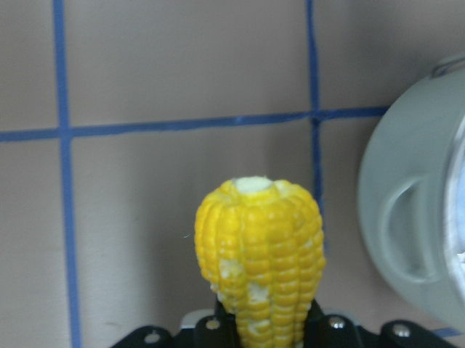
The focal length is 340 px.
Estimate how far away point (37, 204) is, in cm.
31.8
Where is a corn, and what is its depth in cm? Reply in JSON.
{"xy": [259, 233], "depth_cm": 11.2}
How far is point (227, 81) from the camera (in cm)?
33.6
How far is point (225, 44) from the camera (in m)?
0.335
